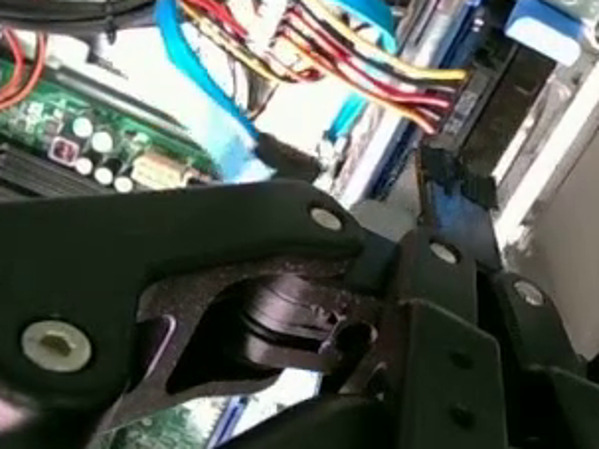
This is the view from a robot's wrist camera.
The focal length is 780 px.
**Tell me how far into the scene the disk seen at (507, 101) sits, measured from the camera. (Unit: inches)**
Roughly 7.3 inches

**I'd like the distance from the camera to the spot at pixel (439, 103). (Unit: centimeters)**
Roughly 18.2 centimeters

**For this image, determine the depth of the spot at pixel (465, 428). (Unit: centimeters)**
Roughly 8.0 centimeters

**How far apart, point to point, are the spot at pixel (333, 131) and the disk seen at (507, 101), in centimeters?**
Roughly 10.0 centimeters

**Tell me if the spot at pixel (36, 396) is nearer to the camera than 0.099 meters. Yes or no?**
Yes

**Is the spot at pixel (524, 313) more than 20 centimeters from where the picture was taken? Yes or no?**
No

